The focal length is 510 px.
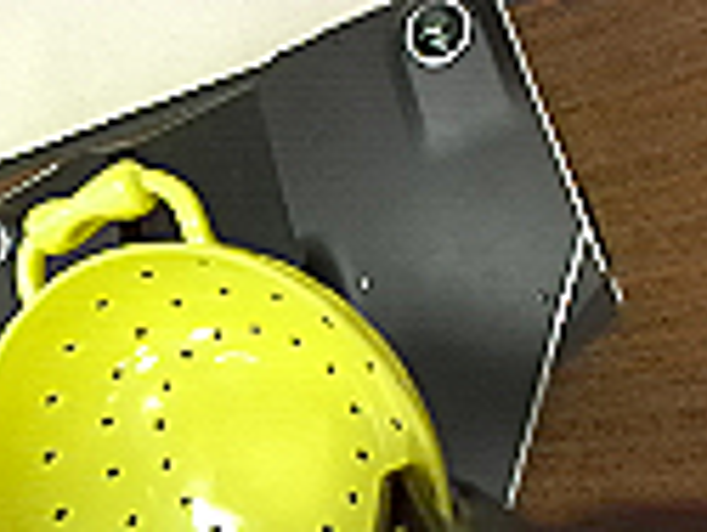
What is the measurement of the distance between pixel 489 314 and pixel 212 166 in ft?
1.063

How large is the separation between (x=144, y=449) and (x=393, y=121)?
1.136 ft

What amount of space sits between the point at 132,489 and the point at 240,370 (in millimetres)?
47

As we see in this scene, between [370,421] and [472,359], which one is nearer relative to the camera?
[370,421]

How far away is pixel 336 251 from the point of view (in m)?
0.443

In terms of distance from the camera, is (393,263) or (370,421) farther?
(393,263)

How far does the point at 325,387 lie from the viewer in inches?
5.94

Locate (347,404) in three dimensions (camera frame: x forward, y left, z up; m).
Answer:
(0.149, 0.002, -0.040)

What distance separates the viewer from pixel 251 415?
0.508 feet

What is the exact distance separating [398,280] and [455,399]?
10.3 centimetres

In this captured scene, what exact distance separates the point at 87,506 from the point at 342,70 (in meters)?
0.399

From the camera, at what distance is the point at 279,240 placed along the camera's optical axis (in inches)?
19.28

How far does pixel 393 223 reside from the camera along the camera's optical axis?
428 millimetres

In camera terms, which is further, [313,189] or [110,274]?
[313,189]

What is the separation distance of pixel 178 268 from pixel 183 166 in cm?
45.0

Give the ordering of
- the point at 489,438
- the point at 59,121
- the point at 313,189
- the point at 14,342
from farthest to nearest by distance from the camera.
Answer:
1. the point at 59,121
2. the point at 313,189
3. the point at 489,438
4. the point at 14,342

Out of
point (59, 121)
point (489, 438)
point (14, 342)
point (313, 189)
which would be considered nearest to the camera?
point (14, 342)

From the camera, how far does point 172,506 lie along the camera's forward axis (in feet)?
0.502

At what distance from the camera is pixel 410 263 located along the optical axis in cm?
41.9

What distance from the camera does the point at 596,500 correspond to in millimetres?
558

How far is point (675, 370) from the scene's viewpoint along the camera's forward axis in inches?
21.24

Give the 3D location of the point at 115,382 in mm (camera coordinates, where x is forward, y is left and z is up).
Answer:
(153, 72, -35)

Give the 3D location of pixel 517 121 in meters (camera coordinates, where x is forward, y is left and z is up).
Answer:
(0.402, -0.128, 0.113)
